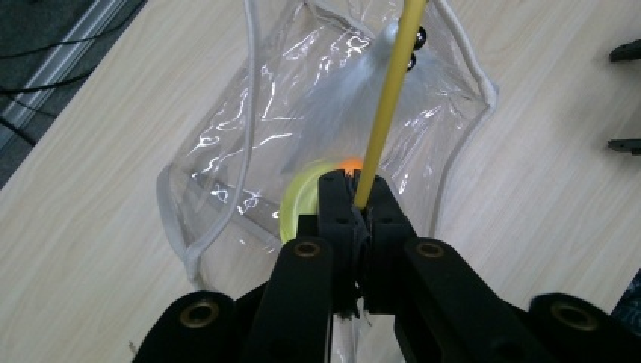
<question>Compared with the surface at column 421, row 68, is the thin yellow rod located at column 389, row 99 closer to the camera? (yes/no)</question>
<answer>Yes.</answer>
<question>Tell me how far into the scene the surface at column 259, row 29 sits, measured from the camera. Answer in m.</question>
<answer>0.358</answer>
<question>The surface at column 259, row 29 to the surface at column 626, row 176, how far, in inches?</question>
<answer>16.7</answer>
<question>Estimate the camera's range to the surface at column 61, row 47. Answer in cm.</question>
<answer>100.5</answer>
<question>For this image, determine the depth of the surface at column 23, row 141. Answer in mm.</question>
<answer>990</answer>
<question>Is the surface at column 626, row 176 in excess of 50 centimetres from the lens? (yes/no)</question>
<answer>No.</answer>
